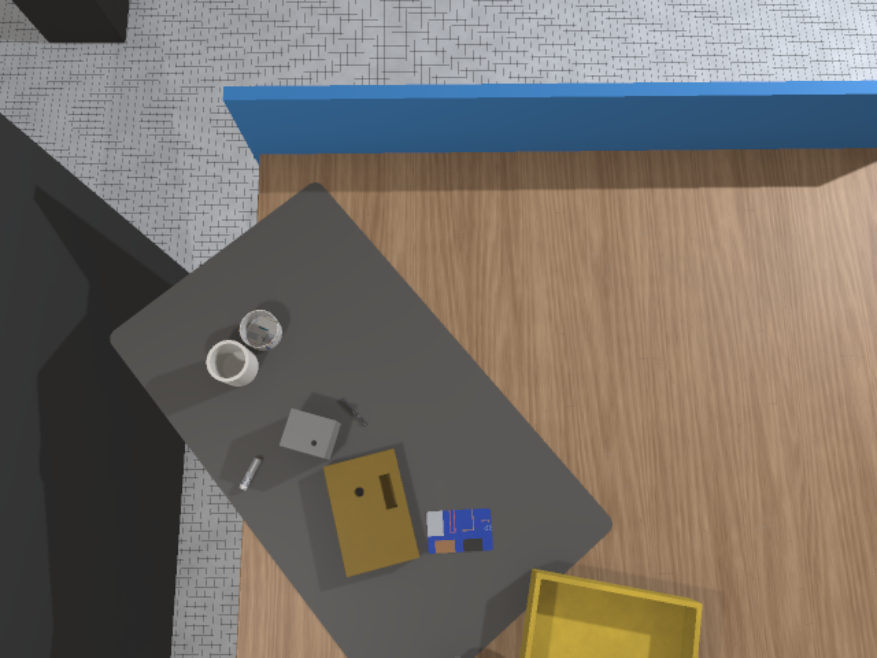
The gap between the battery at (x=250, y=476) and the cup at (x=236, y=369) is 10.1 cm.
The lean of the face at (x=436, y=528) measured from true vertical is 90°.
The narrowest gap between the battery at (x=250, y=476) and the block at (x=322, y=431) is 3.7 cm.
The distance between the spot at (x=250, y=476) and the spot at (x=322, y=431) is 12.3 cm.
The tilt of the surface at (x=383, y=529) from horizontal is 0°.
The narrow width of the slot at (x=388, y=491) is 1.5 cm.
